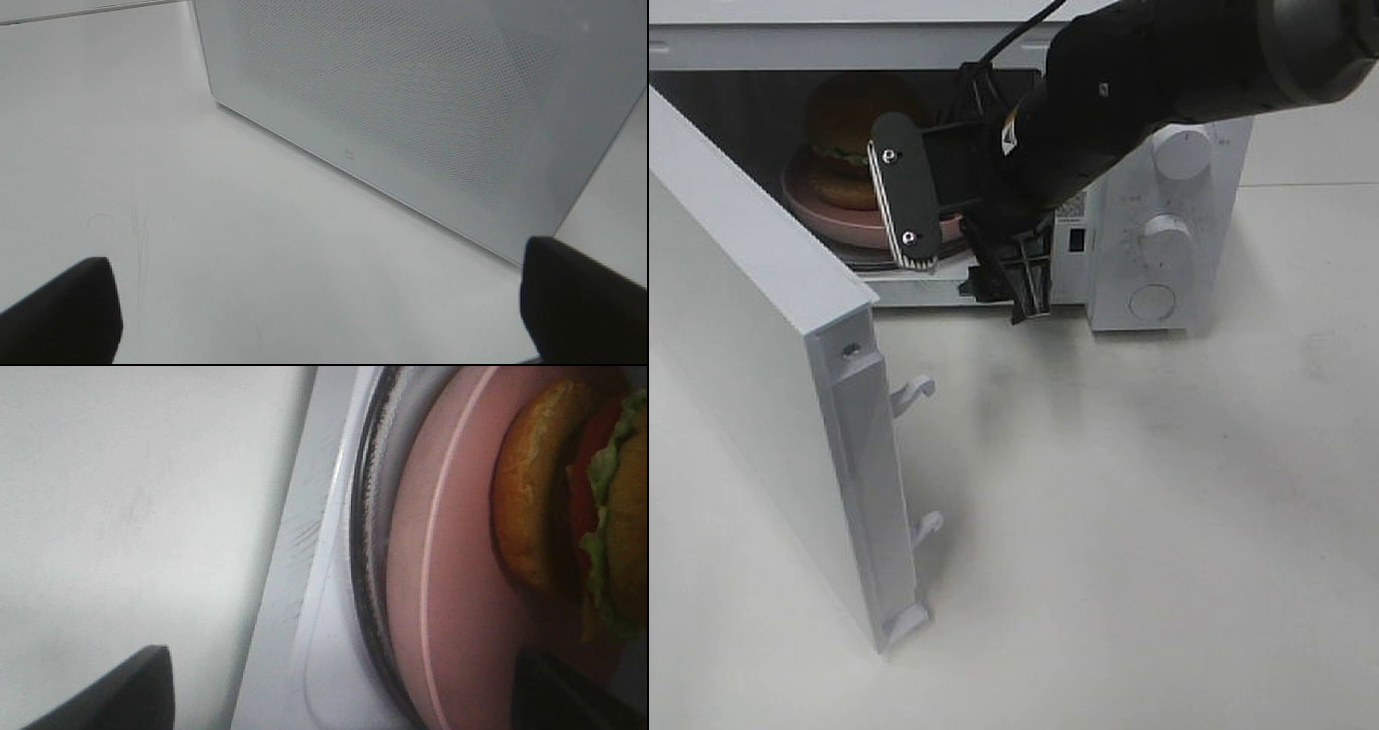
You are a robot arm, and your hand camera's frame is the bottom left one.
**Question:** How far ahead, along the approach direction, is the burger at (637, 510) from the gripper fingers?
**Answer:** Looks like 109 mm.

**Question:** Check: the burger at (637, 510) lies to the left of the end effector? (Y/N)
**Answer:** N

